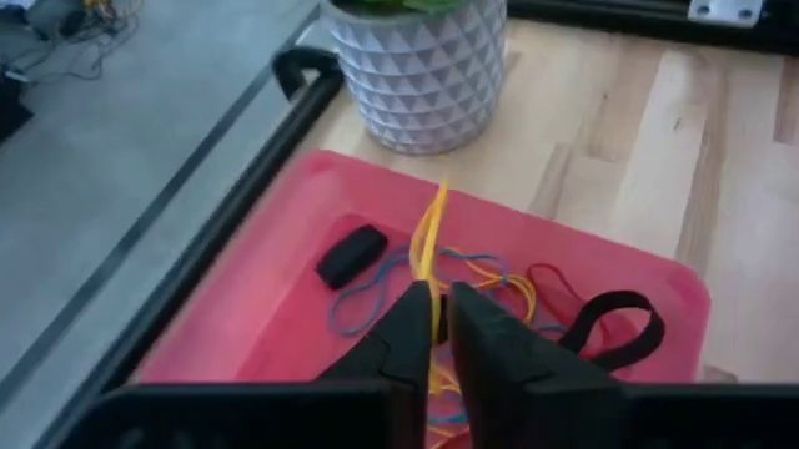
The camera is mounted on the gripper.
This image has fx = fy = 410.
Q: If only the left half of the picture were blacked out, would the pink bin located at (247, 334) be mostly blacked out too? Format: JSON
A: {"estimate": "yes"}
Q: Suppose the robot wants the pink bin located at (247, 334) to leave its view as fast as possible. Should it rotate the camera left or right? Format: JSON
A: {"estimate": "right"}
